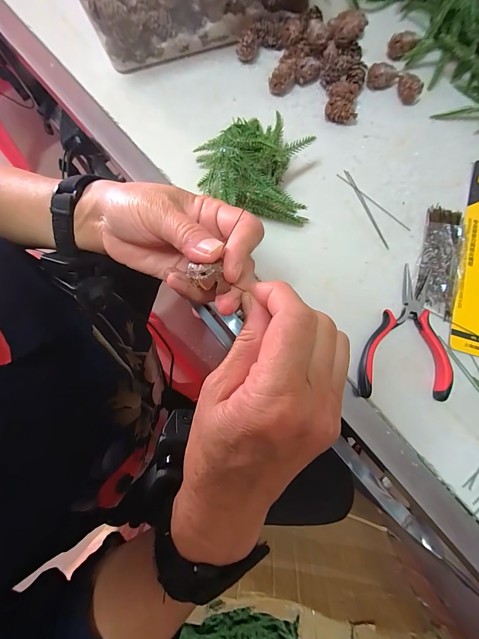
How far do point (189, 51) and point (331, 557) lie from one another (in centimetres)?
85.6

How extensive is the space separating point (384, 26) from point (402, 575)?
91.9cm

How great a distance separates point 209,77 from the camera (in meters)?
0.355

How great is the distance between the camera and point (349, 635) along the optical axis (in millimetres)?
474

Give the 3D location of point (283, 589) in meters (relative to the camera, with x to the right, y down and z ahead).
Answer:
(0.076, 0.468, 0.514)

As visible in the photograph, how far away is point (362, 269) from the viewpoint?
12.21 inches

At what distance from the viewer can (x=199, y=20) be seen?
333mm

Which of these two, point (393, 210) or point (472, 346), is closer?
point (472, 346)

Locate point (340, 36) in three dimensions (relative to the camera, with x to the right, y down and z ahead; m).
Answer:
(0.114, -0.318, 0.333)

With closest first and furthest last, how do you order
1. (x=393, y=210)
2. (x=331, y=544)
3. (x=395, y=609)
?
1. (x=393, y=210)
2. (x=395, y=609)
3. (x=331, y=544)

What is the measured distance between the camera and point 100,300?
0.811ft

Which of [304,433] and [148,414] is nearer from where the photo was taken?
[304,433]

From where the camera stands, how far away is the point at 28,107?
0.923 m

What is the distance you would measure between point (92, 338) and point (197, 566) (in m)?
0.202

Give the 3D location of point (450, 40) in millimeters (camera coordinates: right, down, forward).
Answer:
(241, -318, 338)

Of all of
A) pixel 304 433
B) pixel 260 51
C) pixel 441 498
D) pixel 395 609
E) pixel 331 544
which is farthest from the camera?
pixel 331 544

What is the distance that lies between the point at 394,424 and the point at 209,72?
443 mm

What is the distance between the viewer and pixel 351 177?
0.332 meters

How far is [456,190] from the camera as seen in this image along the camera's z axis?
12.89 inches

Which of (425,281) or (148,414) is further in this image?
(148,414)

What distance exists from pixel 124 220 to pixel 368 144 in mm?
302

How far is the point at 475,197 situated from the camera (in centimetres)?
32.7

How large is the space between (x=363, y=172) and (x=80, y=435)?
15.48 inches
